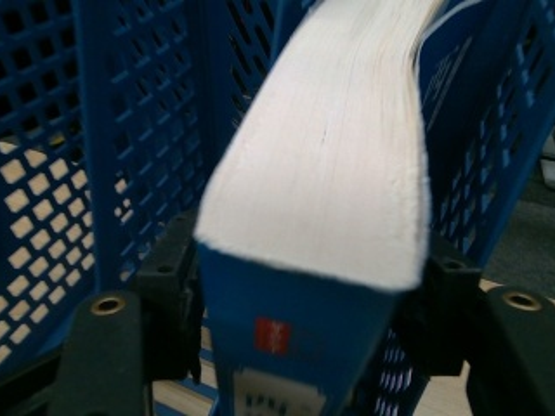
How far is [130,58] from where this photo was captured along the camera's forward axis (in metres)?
0.176

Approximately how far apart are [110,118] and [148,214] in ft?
0.242

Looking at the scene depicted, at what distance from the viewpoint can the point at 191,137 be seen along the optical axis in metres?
0.256

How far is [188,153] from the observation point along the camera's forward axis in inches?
10.08

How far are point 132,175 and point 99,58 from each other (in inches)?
2.61

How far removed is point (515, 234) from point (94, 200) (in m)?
1.471

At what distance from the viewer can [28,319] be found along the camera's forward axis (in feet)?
0.842

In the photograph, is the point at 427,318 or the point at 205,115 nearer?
the point at 427,318

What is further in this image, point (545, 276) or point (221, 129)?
point (545, 276)

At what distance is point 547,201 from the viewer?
1458 mm

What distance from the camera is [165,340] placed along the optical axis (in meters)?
0.073

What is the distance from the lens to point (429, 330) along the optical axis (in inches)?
3.02

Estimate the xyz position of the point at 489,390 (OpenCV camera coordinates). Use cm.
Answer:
(3.5, 3.0, 6.4)

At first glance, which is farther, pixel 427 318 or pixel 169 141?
pixel 169 141

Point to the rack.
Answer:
[23, 174]

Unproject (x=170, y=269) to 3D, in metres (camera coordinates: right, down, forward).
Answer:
(-0.021, 0.012, 0.072)

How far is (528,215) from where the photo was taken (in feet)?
4.588

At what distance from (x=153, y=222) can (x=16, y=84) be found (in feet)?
0.363
